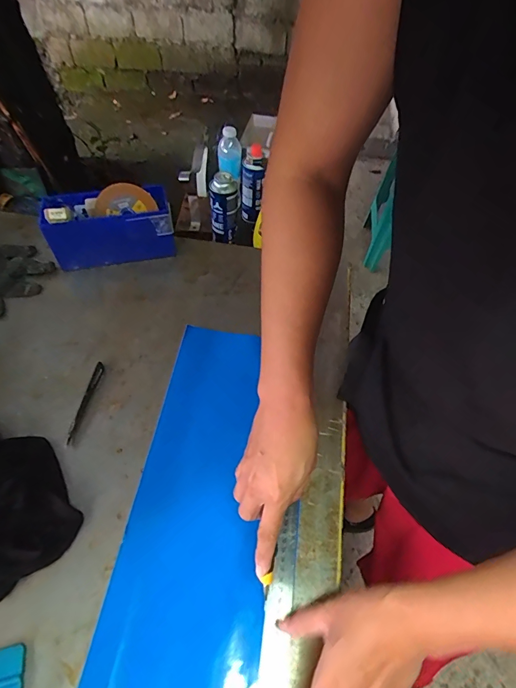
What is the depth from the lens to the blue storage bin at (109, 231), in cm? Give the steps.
Opposite edges: (41, 232), (171, 214)
Physical size across the view ≈ 23.1 cm
Apparent size = √((171 − 41)² + (232 − 214)²) = 131 px
Focal length ≈ 390 px
Depth = focal length × physical size ÷ apparent size = 390 × 23.1 ÷ 131 = 68.8 cm
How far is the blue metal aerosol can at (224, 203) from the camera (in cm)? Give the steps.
Opposite edges: (224, 172), (224, 243)
Physical size across the view ≈ 17.1 cm
Apparent size = 243 − 172 = 71 px
Depth = focal length × physical size ÷ apparent size = 390 × 17.1 ÷ 71 = 93.9 cm
